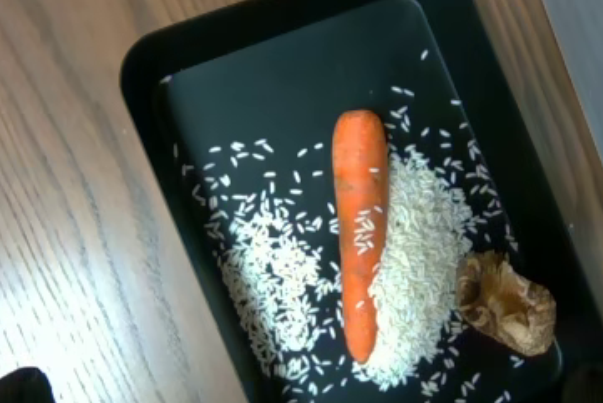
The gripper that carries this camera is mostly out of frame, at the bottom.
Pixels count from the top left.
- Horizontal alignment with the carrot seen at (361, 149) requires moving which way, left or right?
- Right.
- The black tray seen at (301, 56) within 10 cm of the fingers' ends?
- No.
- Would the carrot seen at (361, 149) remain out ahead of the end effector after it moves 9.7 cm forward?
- Yes.
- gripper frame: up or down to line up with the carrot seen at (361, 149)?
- Down.
